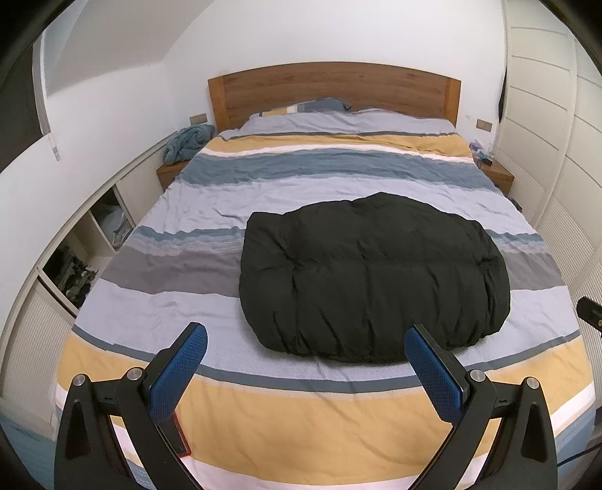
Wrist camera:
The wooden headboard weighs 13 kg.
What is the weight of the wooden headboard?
13 kg
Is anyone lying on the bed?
No, nobody is lying on the bed.
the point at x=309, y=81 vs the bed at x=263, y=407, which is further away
the point at x=309, y=81
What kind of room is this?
A bedroom
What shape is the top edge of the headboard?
The top edge of the headboard is a gentle curve, highest in the middle.
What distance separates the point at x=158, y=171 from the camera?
147.2 centimeters
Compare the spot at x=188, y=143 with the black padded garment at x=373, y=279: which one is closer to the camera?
the black padded garment
